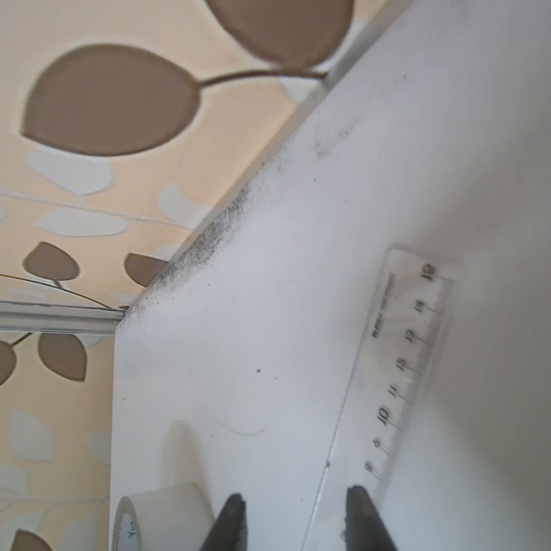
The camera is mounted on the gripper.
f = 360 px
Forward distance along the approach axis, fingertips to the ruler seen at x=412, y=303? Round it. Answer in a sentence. The forward offset of the ruler seen at x=412, y=303 from the gripper's fingertips along the tool axis is 5 cm.
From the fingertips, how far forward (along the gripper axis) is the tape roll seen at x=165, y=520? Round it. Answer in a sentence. Along where the gripper points, the separation between its tips and the tape roll seen at x=165, y=520 is 8 cm.
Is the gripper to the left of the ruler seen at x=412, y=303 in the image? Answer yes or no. Yes
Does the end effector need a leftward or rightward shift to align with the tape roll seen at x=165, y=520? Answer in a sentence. Relative to the end effector, the tape roll seen at x=165, y=520 falls on the left.
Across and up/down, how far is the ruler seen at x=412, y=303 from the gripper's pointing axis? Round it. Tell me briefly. Go 4 cm right and 3 cm up.
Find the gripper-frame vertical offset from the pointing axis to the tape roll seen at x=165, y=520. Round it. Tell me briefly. You'd move 12 cm down.
